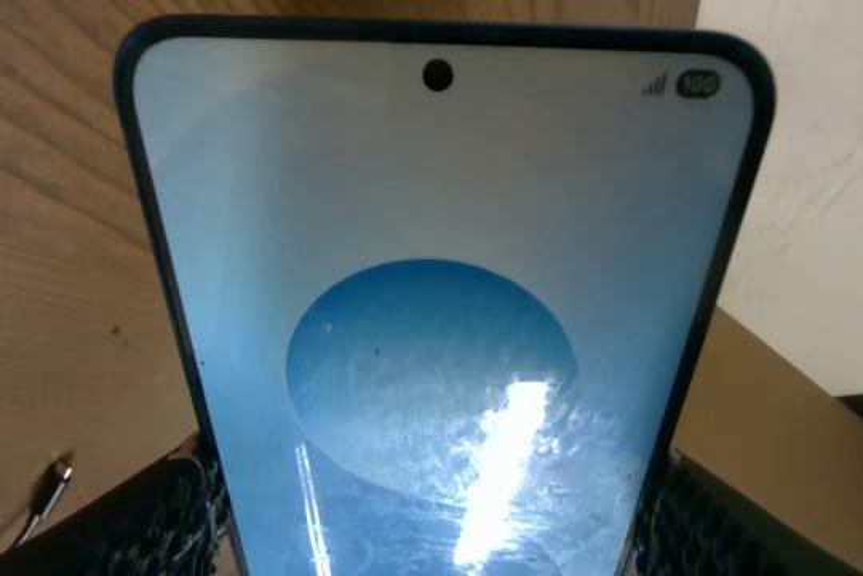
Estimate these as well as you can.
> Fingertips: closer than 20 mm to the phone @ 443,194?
no
